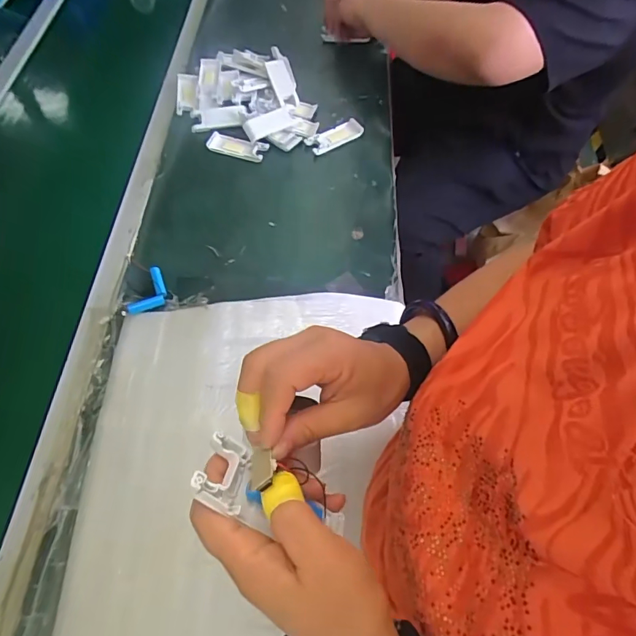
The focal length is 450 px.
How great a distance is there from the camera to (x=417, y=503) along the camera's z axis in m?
0.25

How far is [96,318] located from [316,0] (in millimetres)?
880

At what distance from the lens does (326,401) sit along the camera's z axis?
0.28 m

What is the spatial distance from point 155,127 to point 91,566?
0.68 meters

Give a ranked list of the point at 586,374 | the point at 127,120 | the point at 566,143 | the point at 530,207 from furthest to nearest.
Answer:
1. the point at 127,120
2. the point at 530,207
3. the point at 566,143
4. the point at 586,374

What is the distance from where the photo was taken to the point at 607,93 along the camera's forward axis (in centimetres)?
92.9

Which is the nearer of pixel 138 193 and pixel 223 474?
pixel 223 474

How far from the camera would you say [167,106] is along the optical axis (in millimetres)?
818

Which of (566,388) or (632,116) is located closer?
(566,388)

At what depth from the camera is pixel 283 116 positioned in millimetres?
803

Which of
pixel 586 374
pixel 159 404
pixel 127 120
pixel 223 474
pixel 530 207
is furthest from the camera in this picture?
pixel 127 120

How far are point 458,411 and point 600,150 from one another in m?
2.04

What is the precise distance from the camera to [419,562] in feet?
0.78

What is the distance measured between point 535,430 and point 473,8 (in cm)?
68.9

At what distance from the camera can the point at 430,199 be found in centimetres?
94.5

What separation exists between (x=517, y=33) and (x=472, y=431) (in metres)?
0.66

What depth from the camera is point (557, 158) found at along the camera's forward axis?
0.97 metres

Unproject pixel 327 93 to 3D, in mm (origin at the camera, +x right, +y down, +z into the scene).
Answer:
(18, -430, 855)

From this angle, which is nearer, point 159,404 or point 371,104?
point 159,404

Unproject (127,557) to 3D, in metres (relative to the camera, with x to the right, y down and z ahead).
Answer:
(-0.196, 0.246, 0.460)

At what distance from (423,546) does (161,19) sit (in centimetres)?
127.7

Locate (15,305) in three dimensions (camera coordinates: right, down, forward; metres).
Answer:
(-0.539, -0.022, 0.795)

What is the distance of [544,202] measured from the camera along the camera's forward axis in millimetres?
1109
